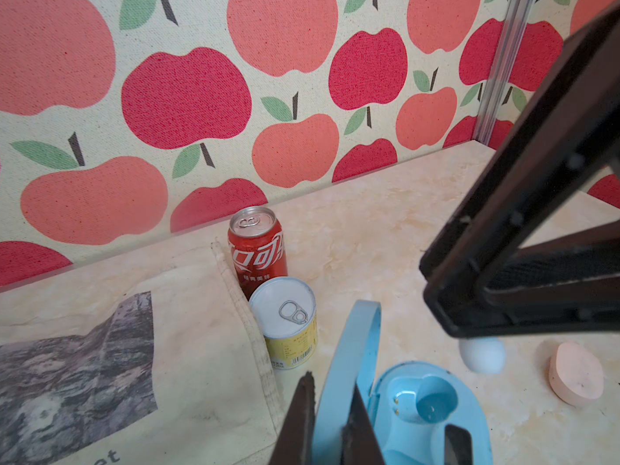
[request] Give your best guess for how wide the soda can at (254, 234) is. [cm]
[reply] 5.9
[request] Next: overall length of the soda can at (254, 234). [cm]
[reply] 8.6
[request] Depth reading at the soda can at (254, 234) in cm?
[reply] 32.9
